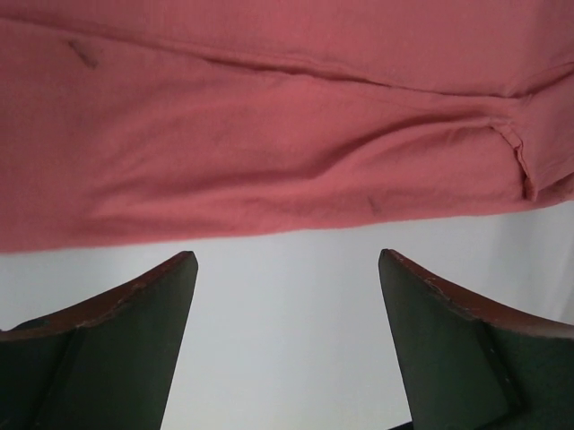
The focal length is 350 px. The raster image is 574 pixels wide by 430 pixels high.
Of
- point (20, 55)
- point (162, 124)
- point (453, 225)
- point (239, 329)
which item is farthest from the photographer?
point (453, 225)

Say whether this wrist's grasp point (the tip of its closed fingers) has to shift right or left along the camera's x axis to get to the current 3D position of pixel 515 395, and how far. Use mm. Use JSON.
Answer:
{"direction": "right", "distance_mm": 43}

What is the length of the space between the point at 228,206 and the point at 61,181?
99mm

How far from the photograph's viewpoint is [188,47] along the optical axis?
0.208 m

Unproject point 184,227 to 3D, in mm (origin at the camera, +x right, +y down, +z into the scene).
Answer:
(-69, 10, 240)

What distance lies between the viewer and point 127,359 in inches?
3.54

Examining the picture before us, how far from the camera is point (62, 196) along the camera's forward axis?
0.203 meters

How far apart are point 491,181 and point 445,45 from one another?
14.2cm

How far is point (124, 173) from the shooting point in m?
0.214

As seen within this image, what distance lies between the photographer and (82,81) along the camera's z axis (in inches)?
7.50

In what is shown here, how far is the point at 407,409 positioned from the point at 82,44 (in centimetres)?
47.9

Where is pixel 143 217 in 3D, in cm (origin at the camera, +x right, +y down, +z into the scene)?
(-9.1, 0.3, 22.6)

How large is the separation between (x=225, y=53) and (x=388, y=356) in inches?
13.08

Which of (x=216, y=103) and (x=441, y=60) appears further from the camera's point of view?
(x=441, y=60)

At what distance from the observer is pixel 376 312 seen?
34.4 cm

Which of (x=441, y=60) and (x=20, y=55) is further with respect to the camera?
(x=441, y=60)

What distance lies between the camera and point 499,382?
6.6cm

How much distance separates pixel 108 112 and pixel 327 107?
0.143m

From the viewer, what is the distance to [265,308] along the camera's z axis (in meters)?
0.287

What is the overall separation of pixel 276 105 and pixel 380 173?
4.15 inches

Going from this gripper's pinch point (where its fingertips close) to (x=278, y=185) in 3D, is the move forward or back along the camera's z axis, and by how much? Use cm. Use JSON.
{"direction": "forward", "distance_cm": 10.8}

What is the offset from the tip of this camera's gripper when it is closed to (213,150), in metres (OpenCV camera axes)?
(-0.046, -0.058, 0.084)

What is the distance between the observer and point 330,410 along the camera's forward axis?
36.4cm

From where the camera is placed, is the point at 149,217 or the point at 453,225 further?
the point at 453,225

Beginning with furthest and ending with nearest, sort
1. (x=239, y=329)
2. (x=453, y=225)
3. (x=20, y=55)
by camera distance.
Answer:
(x=453, y=225), (x=239, y=329), (x=20, y=55)

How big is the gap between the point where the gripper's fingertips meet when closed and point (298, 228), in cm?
12.7

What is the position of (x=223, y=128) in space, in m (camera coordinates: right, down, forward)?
(-0.041, -0.055, 0.232)
